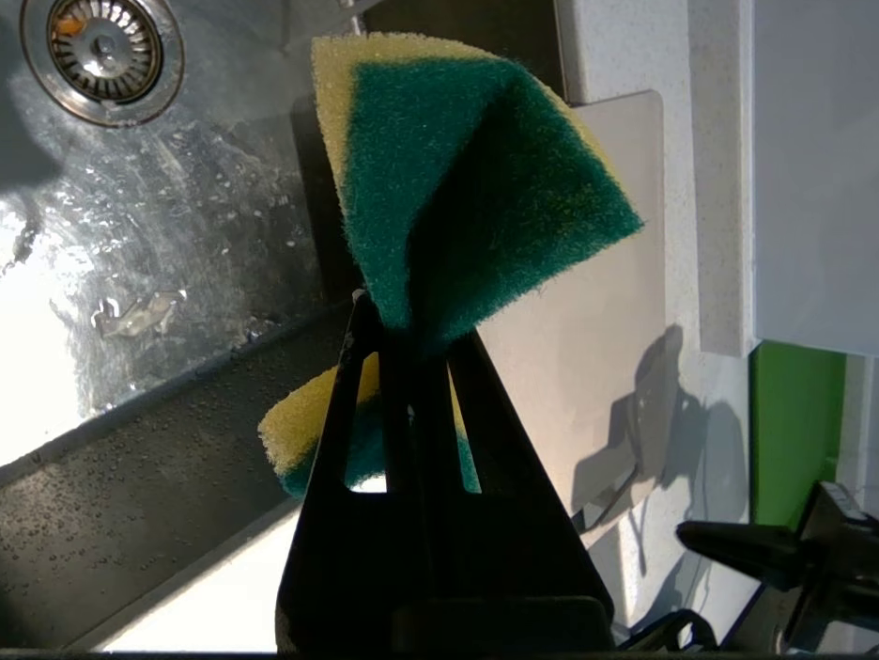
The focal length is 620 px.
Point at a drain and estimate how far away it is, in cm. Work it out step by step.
Location: (100, 28)
Endpoints: (26, 54), (182, 54)
Size in the image = 182 - 26 = 156 px
True size ~ 11.2 cm
Depth = focal length * true size / size in the image = 620 * 11.2 / 156 = 44.5 cm
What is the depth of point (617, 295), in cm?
50.4
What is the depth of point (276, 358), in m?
0.533
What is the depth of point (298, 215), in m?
0.567
